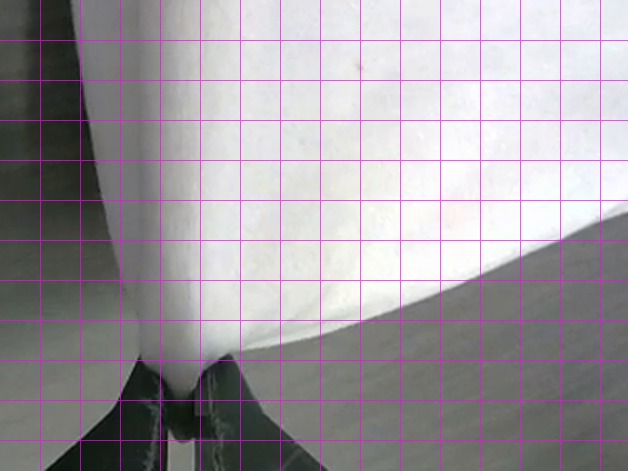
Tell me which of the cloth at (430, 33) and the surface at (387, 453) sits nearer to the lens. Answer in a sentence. That would be the cloth at (430, 33).
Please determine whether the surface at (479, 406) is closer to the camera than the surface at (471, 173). no
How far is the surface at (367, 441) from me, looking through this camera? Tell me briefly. Around 241 mm.
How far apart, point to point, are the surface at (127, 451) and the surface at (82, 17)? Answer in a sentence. I'd say 73 mm.
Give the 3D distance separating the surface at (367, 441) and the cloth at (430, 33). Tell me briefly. 126 mm or so.
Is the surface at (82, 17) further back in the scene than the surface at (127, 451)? yes
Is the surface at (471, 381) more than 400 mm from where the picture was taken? no
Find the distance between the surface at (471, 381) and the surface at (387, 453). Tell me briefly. approx 37 mm
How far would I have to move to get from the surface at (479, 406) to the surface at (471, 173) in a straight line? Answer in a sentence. I get 117 mm.
